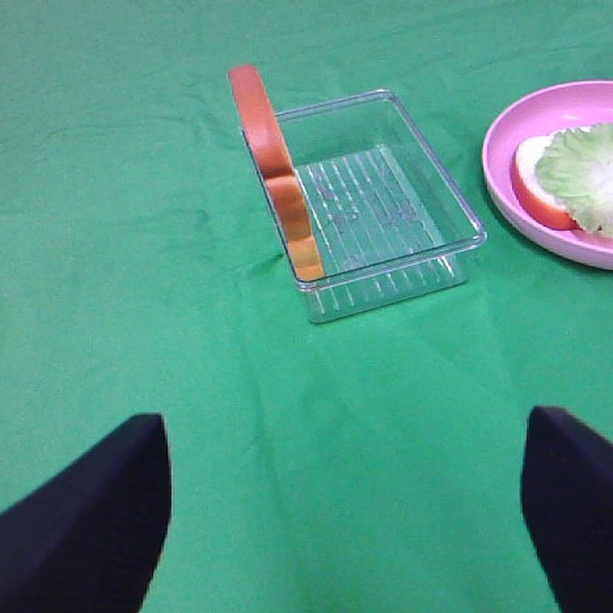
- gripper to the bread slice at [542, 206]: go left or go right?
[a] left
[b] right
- [b] right
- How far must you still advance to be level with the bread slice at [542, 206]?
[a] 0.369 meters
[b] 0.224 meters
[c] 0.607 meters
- [a] 0.369 meters
